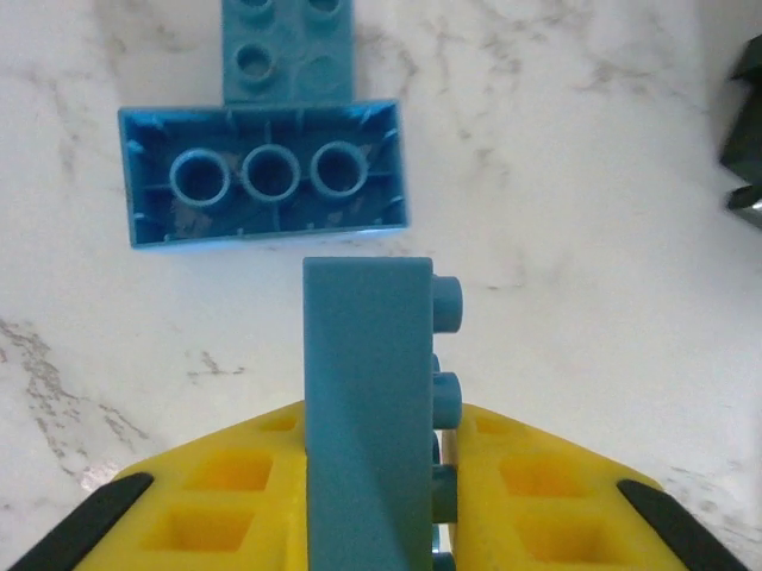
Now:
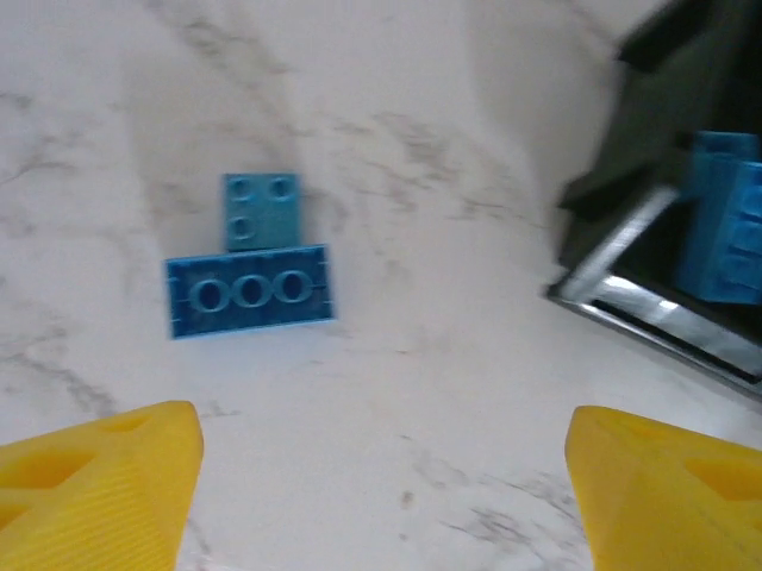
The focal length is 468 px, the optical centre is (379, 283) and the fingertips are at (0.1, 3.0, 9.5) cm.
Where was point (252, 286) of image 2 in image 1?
[272, 166]
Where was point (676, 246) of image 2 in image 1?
out of view
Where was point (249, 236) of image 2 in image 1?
[269, 77]
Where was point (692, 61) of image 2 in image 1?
out of view
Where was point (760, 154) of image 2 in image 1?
out of view
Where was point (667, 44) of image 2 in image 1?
out of view
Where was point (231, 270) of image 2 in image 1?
[237, 137]
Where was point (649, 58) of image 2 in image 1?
out of view
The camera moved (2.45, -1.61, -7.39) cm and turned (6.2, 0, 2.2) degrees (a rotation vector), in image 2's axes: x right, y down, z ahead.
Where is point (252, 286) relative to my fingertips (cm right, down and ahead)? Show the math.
Match in image 1: (272, 166)
Lens distortion: small
With the camera's turn undone = (272, 166) rotated by (-6.2, 0, -2.2) degrees = (271, 223)
Parallax in y = 223 − 286 = -63 px
Pixels from centre = 223 − 283 = -60 px
Depth = (focal length × move down − pixels from centre × move ahead) / parallax = (468 × (-1.61) − (-60) × (-7.39)) / (-63) = (-753.48 − 443.4) / (-63) = -1196.88 / (-63) = 19.0 cm
Right of the camera = (x − centre x) × depth / focal length = (252 − 379) × 19.0 / 468 = -5.2 cm
Down from the camera = (y − centre y) × depth / focal length = (286 − 283) × 19.0 / 468 = 0.1 cm
From the fingertips = (right, down, depth) − fingertips = (-5.2, 0.1, 19.0) − (0.1, 3.0, 9.5) = (-5.3, -2.9, 9.5) cm
Between the fingers? no
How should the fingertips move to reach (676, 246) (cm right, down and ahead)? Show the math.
Match in image 1: out of view, so can't triangulate
Depth by eye ≈ 23.7 cm
Right of the camera ≈ 15.3 cm
Down from the camera ≈ -1.9 cm
From the fingertips = (right, down, depth) − fingertips = (15.3, -1.9, 23.7) − (0.1, 3.0, 9.5) = (15.2, -4.9, 14.2) cm
Between the fingers? no
